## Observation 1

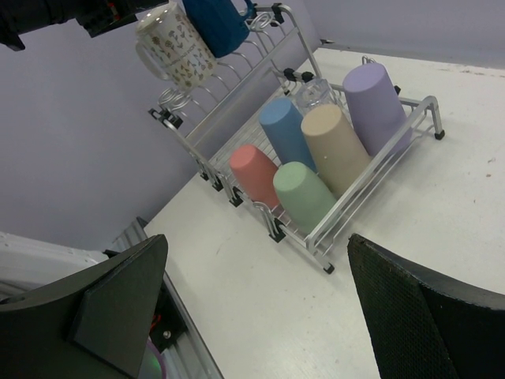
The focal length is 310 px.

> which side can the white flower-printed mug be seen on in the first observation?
left
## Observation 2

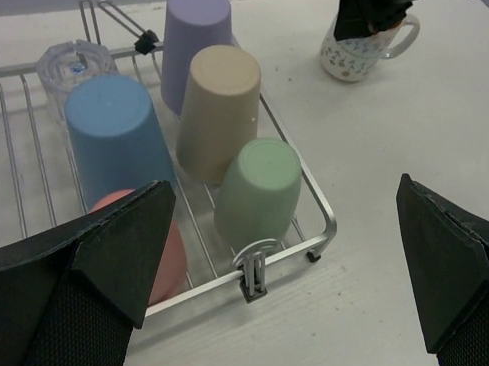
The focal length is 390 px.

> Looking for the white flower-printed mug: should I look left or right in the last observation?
right
